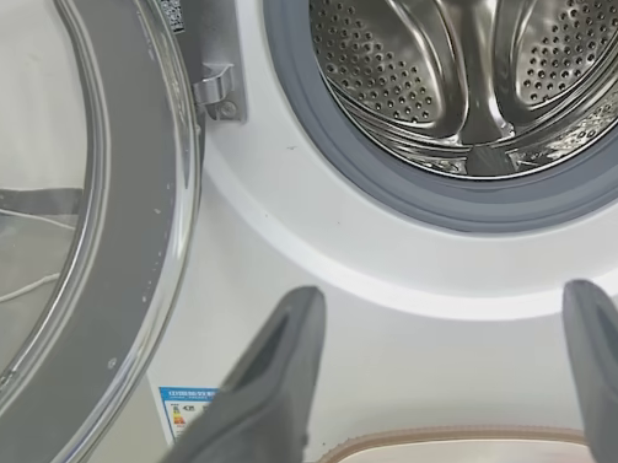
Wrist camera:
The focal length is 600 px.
(1) Say the depth of point (30,231). Round it. Spell it out.
Solution: Thirty-three centimetres
(2) I'd like the distance from the camera to point (542,31). Round it. Spell it out.
Solution: Seventy-three centimetres
(3) Check the photo: how much farther is point (488,410) than point (246,57)? Round it. Spell it out.
Solution: Twelve centimetres
(4) Which one is closer up, point (71,310) or point (333,420)?
Solution: Point (71,310)
(5) camera to point (25,346) distance pls
Round it. Spell it out.
Solution: Thirty-four centimetres
